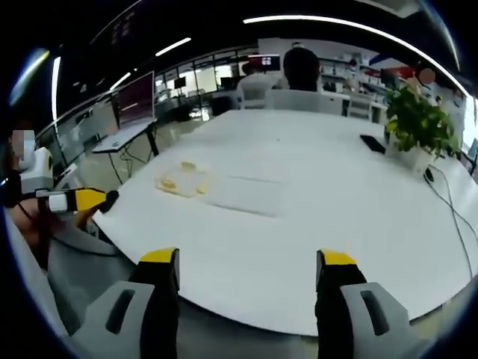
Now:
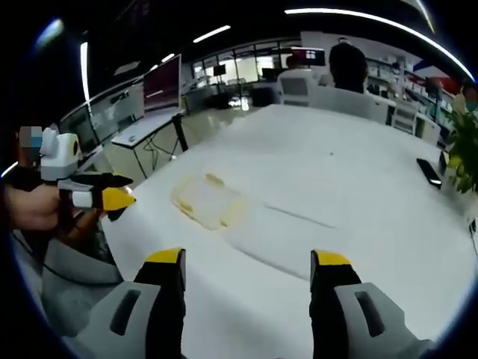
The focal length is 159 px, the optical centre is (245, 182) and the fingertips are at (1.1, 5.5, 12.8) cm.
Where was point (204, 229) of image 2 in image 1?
[184, 198]
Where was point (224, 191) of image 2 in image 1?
[196, 173]
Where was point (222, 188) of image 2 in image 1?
[195, 171]
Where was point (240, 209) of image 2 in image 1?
[211, 181]
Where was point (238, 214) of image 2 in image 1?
[210, 184]
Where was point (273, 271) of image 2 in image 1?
[243, 214]
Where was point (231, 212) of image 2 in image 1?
[205, 184]
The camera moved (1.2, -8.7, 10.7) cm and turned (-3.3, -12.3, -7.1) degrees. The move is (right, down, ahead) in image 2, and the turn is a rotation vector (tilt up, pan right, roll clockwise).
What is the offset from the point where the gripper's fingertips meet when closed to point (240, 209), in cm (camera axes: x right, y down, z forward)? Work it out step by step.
Match in image 1: (211, 181)
Lens distortion: small
With the camera's turn undone = (211, 181) rotated by (3.3, 12.3, 7.1) degrees = (246, 170)
Shift in y = 170 − 209 = -39 px
Pixels from centre = 170 − 182 = -12 px
Depth = (focal length × move down − pixels from centre × move ahead) / shift = (159 × (-8.7) − (-12) × 10.7) / (-39) = (-1383.3 − (-128.4)) / (-39) = -1254.9 / (-39) = 32.2 cm
Right of the camera = (x − centre x) × depth / focal length = (240 − 245) × 32.2 / 159 = -1.0 cm
Down from the camera = (y − centre y) × depth / focal length = (209 − 182) × 32.2 / 159 = 5.5 cm
Offset = (right, down, depth) − fingertips = (-1.0, 5.5, 32.2) − (1.1, 5.5, 12.8) = (-2.1, 0.0, 19.4) cm
If I closed now, would that point be between the fingertips? no
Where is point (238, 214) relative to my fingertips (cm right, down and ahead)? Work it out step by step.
Match in image 1: (210, 184)
Lens distortion: small
With the camera's turn undone = (210, 184) rotated by (3.3, 12.3, 7.1) degrees = (245, 173)
Shift in y = 173 − 214 = -41 px
Pixels from centre = 173 − 182 = -9 px
Depth = (focal length × move down − pixels from centre × move ahead) / shift = (159 × (-8.7) − (-9) × 10.7) / (-41) = (-1383.3 − (-96.3)) / (-41) = -1287 / (-41) = 31.4 cm
Right of the camera = (x − centre x) × depth / focal length = (238 − 245) × 31.4 / 159 = -1.4 cm
Down from the camera = (y − centre y) × depth / focal length = (214 − 182) × 31.4 / 159 = 6.3 cm
Offset = (right, down, depth) − fingertips = (-1.4, 6.3, 31.4) − (1.1, 5.5, 12.8) = (-2.5, 0.8, 18.6) cm
If I closed now, would that point be between the fingertips? no
